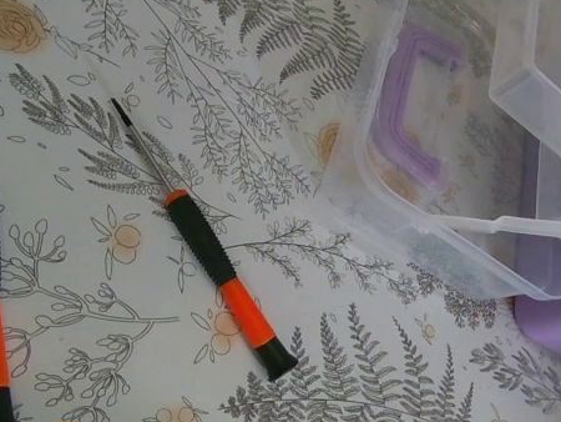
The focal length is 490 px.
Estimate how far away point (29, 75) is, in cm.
20.4
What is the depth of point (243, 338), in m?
0.223
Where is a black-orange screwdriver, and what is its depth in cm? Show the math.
Location: (183, 209)
Endpoints: (123, 108), (285, 372)
Size in pixels = √((285 − 123)² + (372 − 108)²) = 310 px
True size ≈ 14.2 cm
Distance = focal length × true size / size in pixels = 490 × 14.2 / 310 = 22.4 cm
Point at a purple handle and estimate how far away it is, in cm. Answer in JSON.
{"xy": [418, 43], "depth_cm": 35.7}
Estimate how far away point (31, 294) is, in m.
0.183
